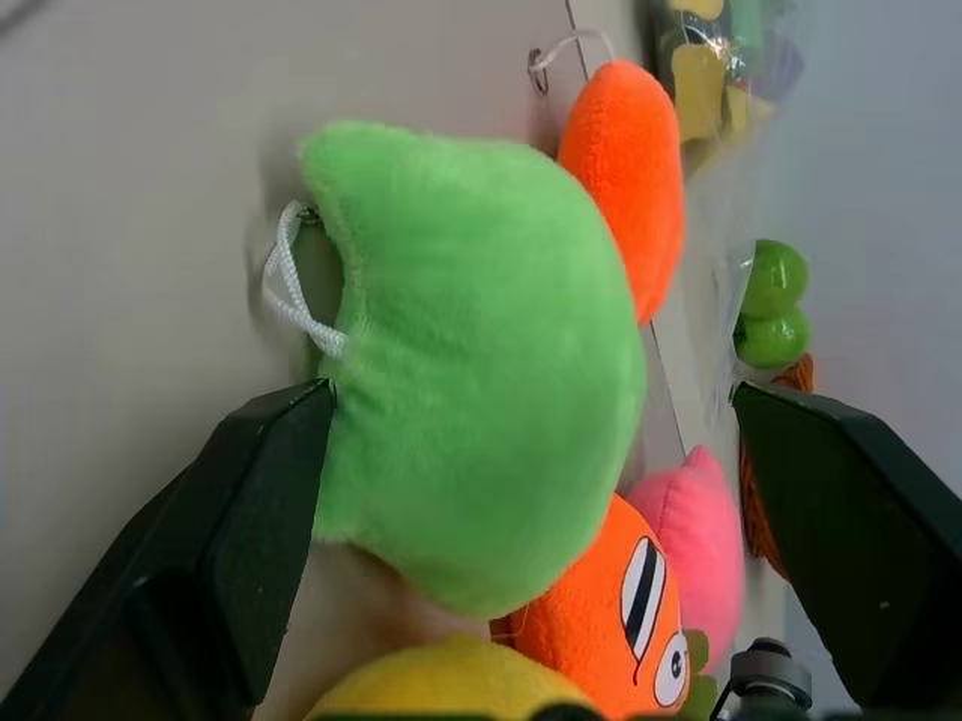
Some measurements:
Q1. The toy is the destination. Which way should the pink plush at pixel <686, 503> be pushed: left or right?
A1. left

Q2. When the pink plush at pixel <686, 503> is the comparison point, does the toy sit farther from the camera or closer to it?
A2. closer

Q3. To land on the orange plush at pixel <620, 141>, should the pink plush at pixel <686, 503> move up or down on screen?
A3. up

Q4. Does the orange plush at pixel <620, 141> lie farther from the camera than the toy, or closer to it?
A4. farther

